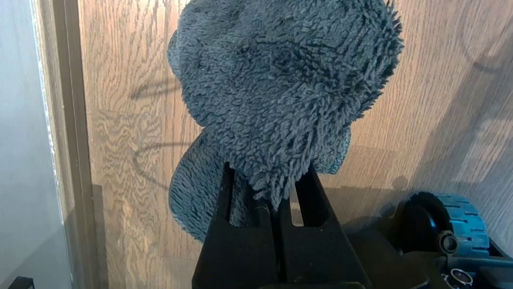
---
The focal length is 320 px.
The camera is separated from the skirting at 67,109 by 43.8 cm.
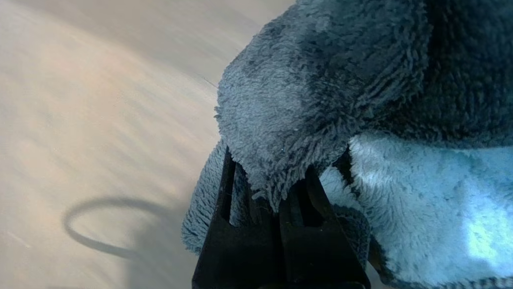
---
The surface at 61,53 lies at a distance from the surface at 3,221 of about 14.0 cm.
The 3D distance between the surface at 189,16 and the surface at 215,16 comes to 1.4 cm.
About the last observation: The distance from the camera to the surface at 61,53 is 18.2 cm.
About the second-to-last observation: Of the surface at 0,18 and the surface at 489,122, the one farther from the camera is the surface at 489,122.
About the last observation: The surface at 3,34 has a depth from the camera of 19.5 cm.
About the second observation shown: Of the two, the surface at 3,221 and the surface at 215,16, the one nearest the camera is the surface at 215,16.
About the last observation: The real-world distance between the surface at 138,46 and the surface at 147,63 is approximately 1.0 cm.
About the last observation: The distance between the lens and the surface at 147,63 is 16.5 cm.
